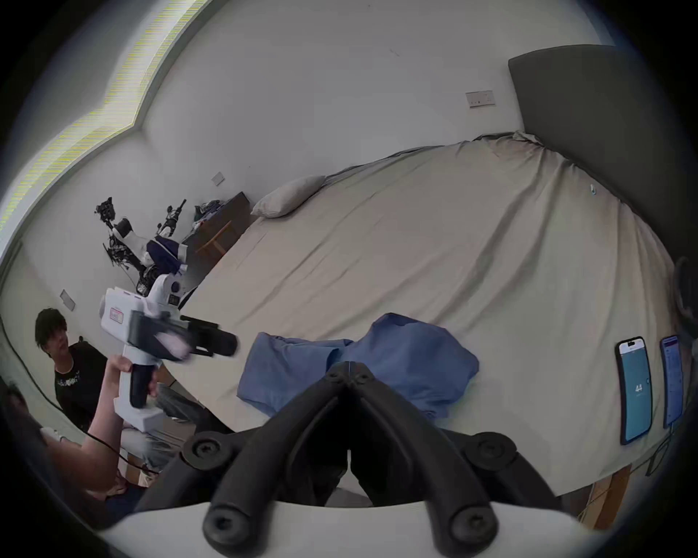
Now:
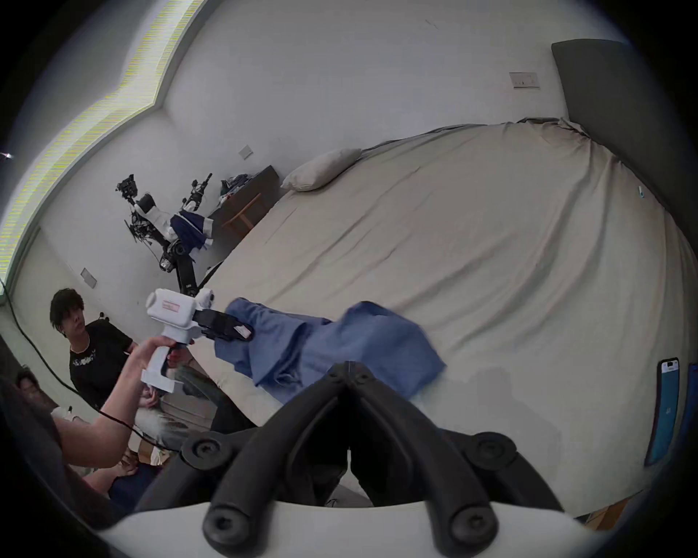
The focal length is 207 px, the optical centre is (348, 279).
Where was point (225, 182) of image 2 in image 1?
[198, 208]
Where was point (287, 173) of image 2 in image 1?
[257, 199]
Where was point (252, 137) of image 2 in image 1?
[224, 164]
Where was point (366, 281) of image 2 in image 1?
[322, 299]
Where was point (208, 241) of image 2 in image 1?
[183, 266]
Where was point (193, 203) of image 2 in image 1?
[168, 228]
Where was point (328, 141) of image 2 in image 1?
[295, 168]
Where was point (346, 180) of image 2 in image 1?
[310, 207]
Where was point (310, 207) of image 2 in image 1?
[277, 233]
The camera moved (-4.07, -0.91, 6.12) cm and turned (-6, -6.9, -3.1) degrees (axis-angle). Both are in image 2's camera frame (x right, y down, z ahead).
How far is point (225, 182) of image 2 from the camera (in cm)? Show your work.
Match in image 1: (198, 208)
Lens distortion: too large to triangulate
Estimated depth ≈ 188.4 cm
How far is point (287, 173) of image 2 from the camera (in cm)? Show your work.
Match in image 1: (257, 199)
Lens distortion: too large to triangulate
Estimated depth ≈ 165.1 cm
